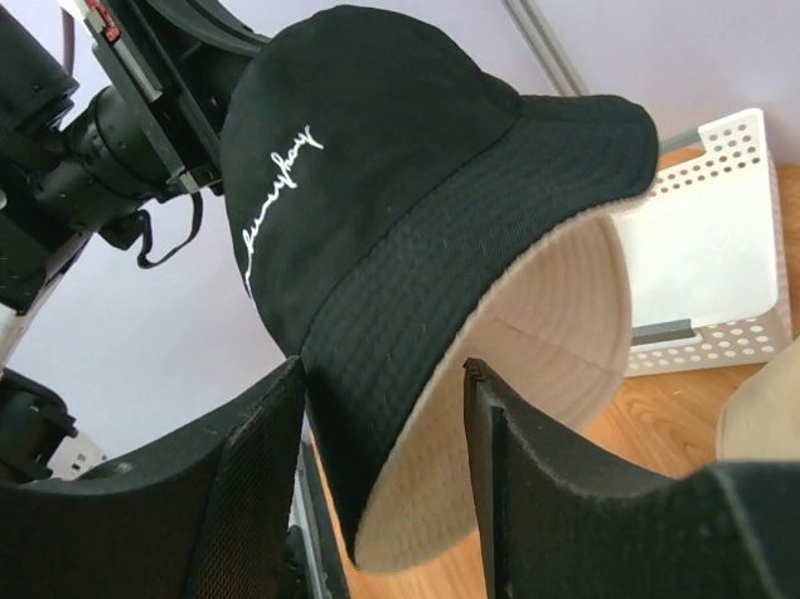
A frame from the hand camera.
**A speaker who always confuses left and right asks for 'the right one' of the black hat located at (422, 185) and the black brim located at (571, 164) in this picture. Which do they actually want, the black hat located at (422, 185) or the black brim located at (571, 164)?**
The black hat.

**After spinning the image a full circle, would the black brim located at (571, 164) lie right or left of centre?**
Right.

